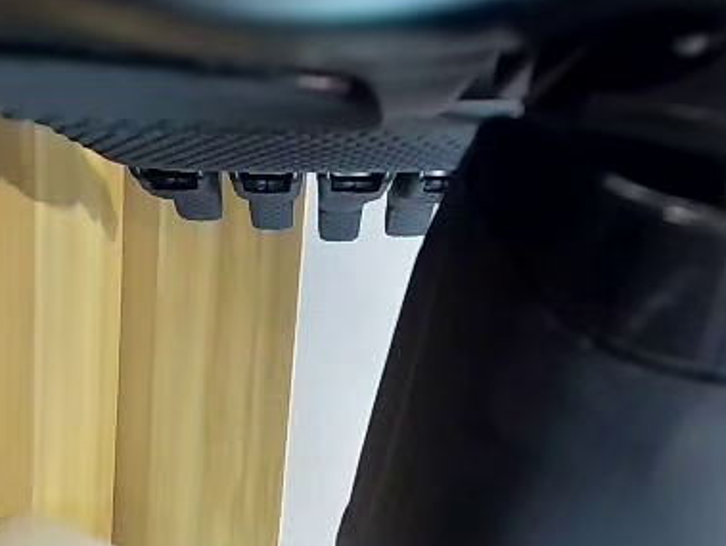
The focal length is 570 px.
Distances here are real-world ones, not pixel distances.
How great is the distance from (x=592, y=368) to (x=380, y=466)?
0.091ft

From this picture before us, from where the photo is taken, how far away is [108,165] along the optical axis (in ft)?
0.51

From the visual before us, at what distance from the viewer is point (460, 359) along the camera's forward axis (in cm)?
5.5

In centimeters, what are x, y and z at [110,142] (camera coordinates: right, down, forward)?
(-3.3, -1.7, 7.2)

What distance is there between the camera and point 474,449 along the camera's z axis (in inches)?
2.11

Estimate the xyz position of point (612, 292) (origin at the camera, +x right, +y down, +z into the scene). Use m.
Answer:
(0.020, 0.002, 0.047)

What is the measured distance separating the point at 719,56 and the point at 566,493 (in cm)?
3.9

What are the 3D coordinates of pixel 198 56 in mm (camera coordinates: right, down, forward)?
(-14, -19, 49)

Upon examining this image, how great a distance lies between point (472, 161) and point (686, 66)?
0.02 metres

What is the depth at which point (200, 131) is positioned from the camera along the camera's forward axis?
2.54 inches

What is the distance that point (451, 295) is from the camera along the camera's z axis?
5.6 cm

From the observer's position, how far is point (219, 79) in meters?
0.05

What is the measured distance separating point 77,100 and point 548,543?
62mm

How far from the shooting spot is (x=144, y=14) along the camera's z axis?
0.05 meters

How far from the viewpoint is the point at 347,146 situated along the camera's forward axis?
0.07 metres

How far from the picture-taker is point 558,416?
0.05 m
